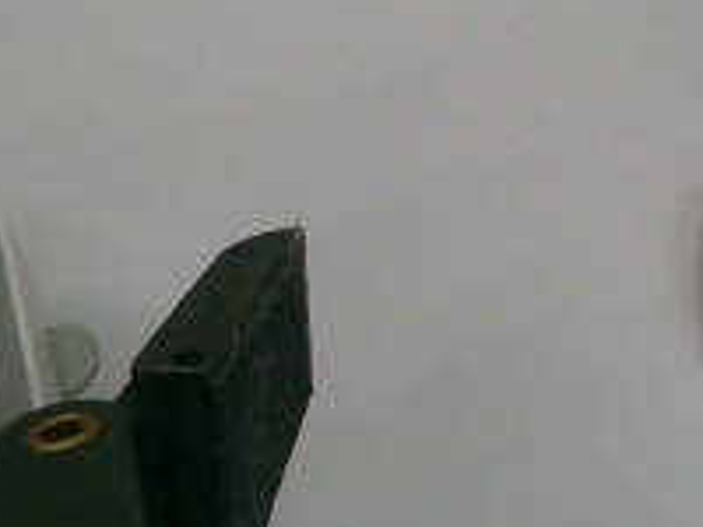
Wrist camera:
Please compute the straight-line distance between the point at (511,518) and the point at (458,405).
[A] 1.7 centimetres
[B] 3.4 centimetres
Answer: [B]
How far into the scene is the point at (240,40), counting from the camera?
[A] 95.4 centimetres
[B] 66.7 centimetres
[C] 46.6 centimetres
[D] 32.6 centimetres
Answer: [D]
For this image, determine the depth of the point at (458,405).
[A] 46.0 centimetres
[B] 21.4 centimetres
[C] 98.9 centimetres
[D] 212.5 centimetres
Answer: [B]
Depth estimate for the point at (606,96), please.
[A] 115.0 centimetres
[B] 29.8 centimetres
[C] 58.5 centimetres
Answer: [B]
Which is the closer of the two, the point at (395,26) or the point at (529,454)?
[A] the point at (395,26)
[B] the point at (529,454)
Answer: [B]
What depth does the camera see the point at (511,518) at?
[A] 42.2 centimetres
[B] 19.4 centimetres
[C] 8.9 centimetres
[D] 4.1 centimetres
Answer: [B]
what depth is the point at (300,472) at
[A] 9.9 centimetres
[B] 4.8 centimetres
[C] 2.3 centimetres
[D] 20.5 centimetres
Answer: [D]
What's the straight distance from the point at (395,26) over to the point at (300,472)?
[A] 20.5 centimetres
[B] 5.9 centimetres
[C] 11.0 centimetres
Answer: [A]
